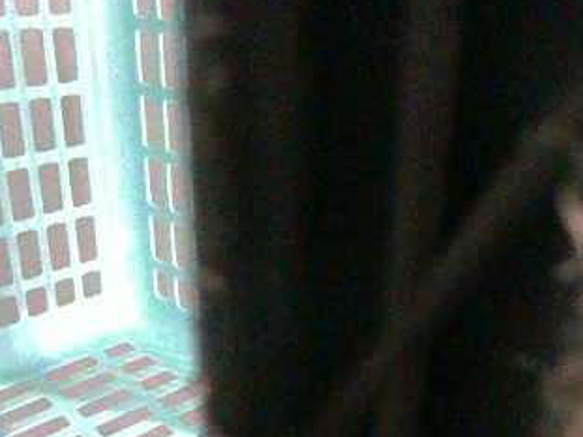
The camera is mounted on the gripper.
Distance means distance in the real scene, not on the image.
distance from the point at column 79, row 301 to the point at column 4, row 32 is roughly 11.6 centimeters
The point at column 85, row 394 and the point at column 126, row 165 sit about 10.0 centimeters from each other.
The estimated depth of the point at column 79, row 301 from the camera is 34.5 centimeters.
